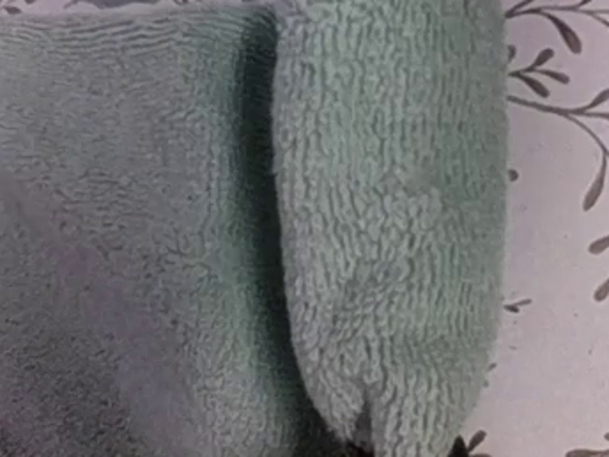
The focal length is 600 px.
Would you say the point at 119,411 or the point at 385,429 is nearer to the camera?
the point at 385,429

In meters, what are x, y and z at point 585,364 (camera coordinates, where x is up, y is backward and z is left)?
(-0.031, -0.119, -0.059)

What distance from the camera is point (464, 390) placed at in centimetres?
8.9

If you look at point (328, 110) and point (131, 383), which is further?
point (131, 383)

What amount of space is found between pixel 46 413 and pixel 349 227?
88mm

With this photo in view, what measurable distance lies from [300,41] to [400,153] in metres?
0.025

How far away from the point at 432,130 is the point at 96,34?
90 millimetres

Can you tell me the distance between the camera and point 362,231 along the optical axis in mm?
92

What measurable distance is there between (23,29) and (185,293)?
0.272 ft

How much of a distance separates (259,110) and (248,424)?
63mm

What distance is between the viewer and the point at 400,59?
0.092m

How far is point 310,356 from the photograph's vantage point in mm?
93

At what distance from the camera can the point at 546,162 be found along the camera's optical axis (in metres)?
0.127

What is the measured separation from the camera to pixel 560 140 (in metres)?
0.127

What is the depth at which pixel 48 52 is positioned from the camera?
13.9 cm

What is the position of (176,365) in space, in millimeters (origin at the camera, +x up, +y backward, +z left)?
(-28, -122, 27)

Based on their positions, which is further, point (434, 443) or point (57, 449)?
point (57, 449)

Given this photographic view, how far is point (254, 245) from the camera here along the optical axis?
120mm

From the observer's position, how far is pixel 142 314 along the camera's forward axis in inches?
4.93

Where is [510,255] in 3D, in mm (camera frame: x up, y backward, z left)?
(-6, -126, -44)

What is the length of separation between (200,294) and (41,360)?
0.146ft
